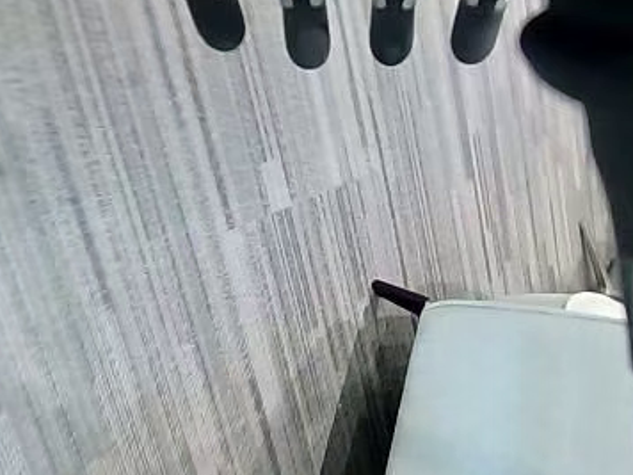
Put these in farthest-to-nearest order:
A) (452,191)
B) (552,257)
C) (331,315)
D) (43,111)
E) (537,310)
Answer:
(552,257) > (452,191) > (331,315) > (537,310) > (43,111)

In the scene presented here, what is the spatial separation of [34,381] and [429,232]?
65.4 cm

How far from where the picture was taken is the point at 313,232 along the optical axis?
2.581 feet

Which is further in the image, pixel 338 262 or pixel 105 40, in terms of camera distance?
pixel 338 262

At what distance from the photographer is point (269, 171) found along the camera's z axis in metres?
0.73

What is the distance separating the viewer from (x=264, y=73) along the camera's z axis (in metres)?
0.71

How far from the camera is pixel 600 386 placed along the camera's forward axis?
58.2 cm

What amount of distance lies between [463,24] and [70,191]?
48.7 cm

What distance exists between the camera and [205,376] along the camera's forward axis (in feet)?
2.21

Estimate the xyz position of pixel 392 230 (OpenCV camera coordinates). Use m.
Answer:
(0.125, -0.012, 0.907)

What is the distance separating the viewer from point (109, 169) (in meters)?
0.58

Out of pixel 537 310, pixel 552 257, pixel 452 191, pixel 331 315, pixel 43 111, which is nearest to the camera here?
pixel 43 111

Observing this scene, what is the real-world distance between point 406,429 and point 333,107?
45.6 centimetres

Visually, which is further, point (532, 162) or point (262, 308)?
point (532, 162)

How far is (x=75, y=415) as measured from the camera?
0.56 meters

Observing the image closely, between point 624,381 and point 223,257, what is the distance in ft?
1.54

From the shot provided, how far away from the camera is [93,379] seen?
1.888 ft

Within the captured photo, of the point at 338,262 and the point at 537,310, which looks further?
the point at 338,262

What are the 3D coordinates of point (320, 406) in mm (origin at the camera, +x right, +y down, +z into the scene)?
(7, 248, 818)

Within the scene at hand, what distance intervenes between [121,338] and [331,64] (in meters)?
0.47

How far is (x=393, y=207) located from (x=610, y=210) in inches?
33.11

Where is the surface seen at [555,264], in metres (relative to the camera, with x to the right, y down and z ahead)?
(0.586, 0.065, 1.324)

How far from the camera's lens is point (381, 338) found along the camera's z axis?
2.969ft
